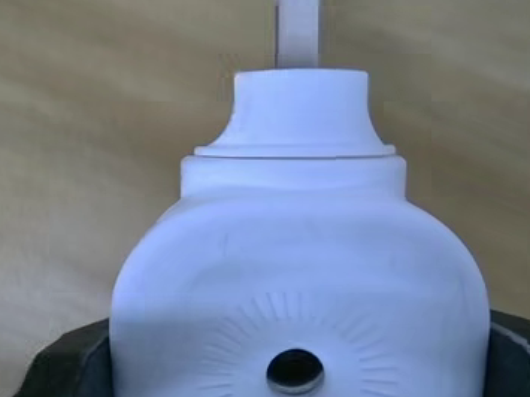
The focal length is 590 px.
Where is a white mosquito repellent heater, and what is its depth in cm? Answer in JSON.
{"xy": [302, 317], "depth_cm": 8.4}
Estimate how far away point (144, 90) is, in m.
0.115
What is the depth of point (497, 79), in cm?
11.2
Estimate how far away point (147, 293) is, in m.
0.084
